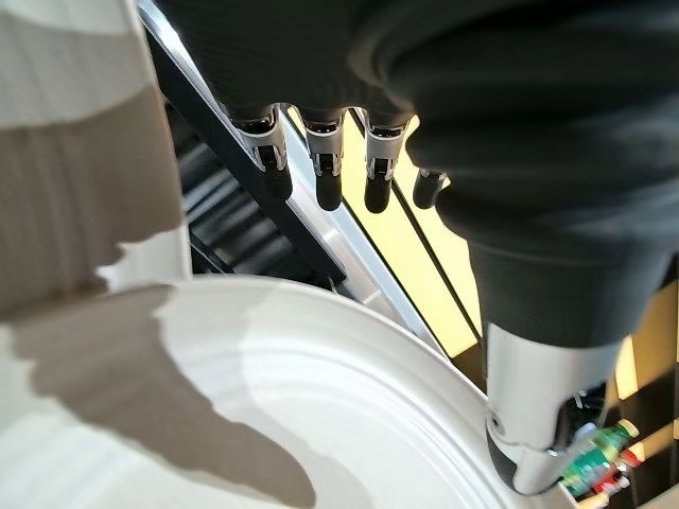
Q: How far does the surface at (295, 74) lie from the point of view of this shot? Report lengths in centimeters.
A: About 6.8 centimeters.
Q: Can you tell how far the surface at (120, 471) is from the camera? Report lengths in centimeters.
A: Around 9.7 centimeters.
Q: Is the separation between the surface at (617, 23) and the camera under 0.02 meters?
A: Nope.
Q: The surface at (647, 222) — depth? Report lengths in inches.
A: The camera is 1.8 inches from the surface at (647, 222).
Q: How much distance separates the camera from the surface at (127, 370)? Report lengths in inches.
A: The depth is 4.3 inches.
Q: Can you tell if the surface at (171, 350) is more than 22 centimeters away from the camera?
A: Nope.
